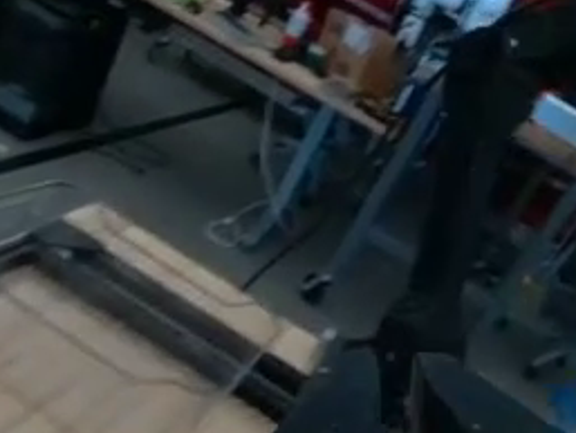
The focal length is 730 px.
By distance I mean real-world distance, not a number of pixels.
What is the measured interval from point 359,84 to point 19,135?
137.0 centimetres

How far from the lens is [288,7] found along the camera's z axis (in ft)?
10.69

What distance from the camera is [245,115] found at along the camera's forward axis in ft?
14.76

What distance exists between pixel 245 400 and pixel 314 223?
9.372 ft

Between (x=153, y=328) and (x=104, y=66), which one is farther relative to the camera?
(x=104, y=66)

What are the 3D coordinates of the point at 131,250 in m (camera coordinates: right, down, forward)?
(-0.175, 0.039, 0.834)

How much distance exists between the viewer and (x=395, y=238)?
140.22 inches

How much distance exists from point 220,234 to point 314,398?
9.709ft

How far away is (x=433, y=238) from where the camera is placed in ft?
2.09

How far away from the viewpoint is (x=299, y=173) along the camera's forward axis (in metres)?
3.36

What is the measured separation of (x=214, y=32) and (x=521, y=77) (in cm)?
242.5

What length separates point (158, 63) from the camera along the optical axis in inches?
180.12

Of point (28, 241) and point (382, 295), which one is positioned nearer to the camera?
point (28, 241)

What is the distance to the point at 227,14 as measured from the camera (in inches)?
124.64

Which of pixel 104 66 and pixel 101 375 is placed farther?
pixel 104 66

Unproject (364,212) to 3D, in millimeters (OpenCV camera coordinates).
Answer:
(332, -16, 3114)

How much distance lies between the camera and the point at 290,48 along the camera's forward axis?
313.0 centimetres

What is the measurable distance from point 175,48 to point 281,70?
201.3 cm

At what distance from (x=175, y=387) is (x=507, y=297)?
8.831ft

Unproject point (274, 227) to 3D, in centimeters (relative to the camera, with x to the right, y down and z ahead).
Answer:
(-5.4, 5.5, 331.7)

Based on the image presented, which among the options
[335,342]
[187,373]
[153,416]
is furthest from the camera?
[335,342]

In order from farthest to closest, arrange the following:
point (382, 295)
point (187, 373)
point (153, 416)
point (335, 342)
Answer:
point (382, 295) → point (335, 342) → point (187, 373) → point (153, 416)

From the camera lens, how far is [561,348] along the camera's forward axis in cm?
336.7
